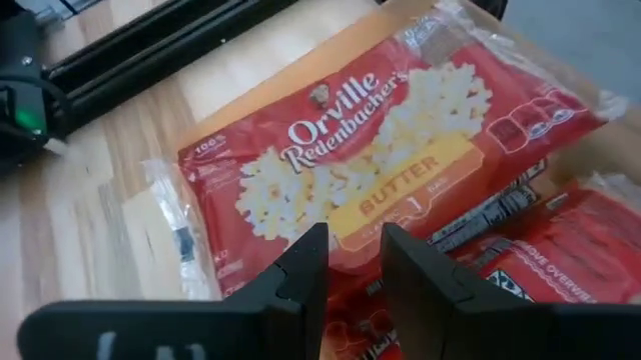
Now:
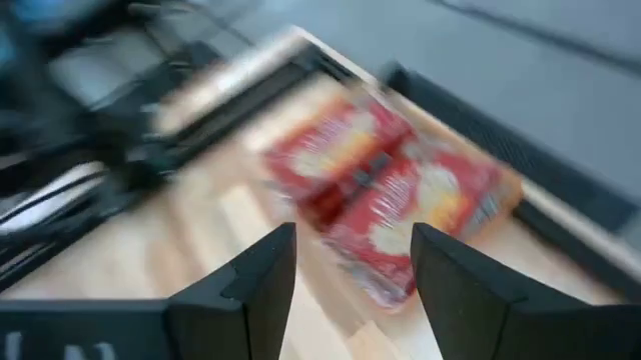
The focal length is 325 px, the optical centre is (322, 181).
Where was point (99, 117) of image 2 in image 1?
moved
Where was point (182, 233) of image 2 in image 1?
[47, 261]
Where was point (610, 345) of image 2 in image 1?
on the gripper
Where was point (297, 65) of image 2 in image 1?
out of view
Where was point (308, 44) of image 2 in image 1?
out of view
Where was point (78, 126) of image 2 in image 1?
moved
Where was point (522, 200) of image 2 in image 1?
out of view
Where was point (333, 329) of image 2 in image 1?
out of view
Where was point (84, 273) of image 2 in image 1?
out of view
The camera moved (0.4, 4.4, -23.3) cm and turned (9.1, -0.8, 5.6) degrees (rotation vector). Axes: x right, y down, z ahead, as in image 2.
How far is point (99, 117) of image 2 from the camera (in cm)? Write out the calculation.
In image 1: it moved, so can't triangulate
Estimated depth ≈ 45.3 cm
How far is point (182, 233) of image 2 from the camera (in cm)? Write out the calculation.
In image 1: (47, 261)
Lens distortion: small
Without the rotation = (47, 261) rotated by (-9.1, 0.8, -5.6) degrees = (50, 345)
Disparity in x = 50 − 182 = -132 px
Pixels from centre = 50 − 322 = -272 px
Depth = (focal length × move right − pixels from centre × move ahead) ÷ disparity = (325 × 0.4 − (-272) × (-23.3)) ÷ (-132) = (130 − 6337.6) ÷ (-132) = -6207.6 ÷ (-132) = 47.0 cm
